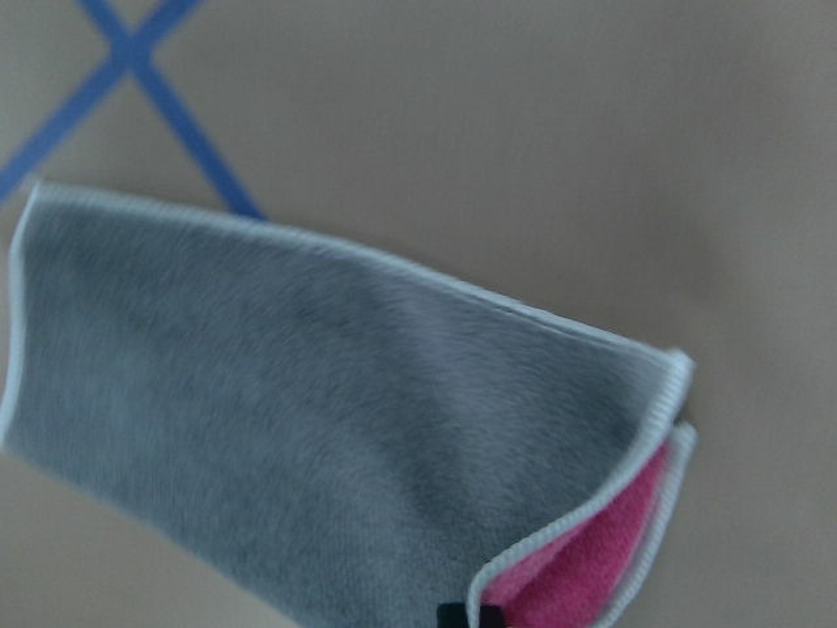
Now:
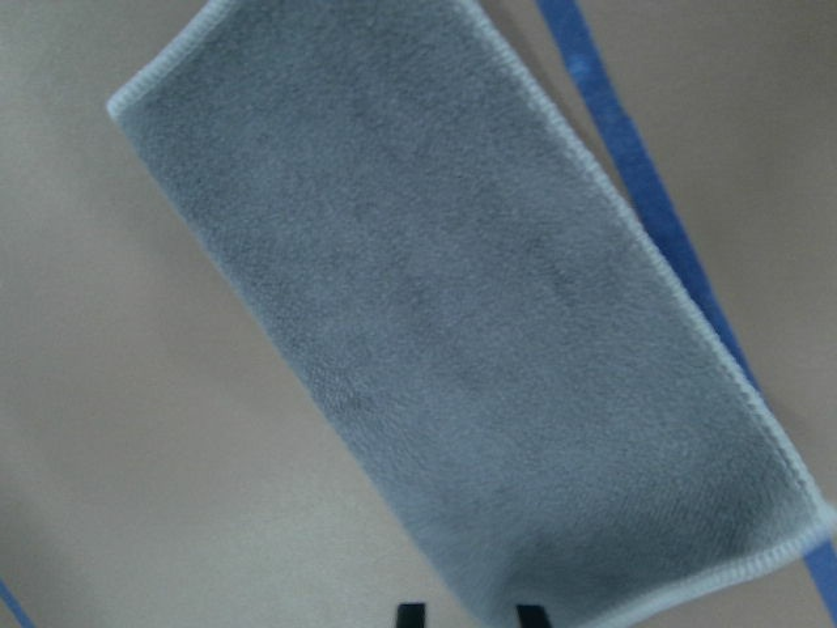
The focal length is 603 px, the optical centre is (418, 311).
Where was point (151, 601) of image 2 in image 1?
out of view
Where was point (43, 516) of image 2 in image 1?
out of view
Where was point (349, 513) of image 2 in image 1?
out of view
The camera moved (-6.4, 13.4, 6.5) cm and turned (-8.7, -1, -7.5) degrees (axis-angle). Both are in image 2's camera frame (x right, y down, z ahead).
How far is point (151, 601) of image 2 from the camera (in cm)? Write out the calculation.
Match in image 1: out of view, so can't triangulate
Estimated depth ~ 29.9 cm
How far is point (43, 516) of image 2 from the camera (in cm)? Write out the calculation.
Match in image 1: out of view, so can't triangulate
Estimated depth ~ 30.3 cm
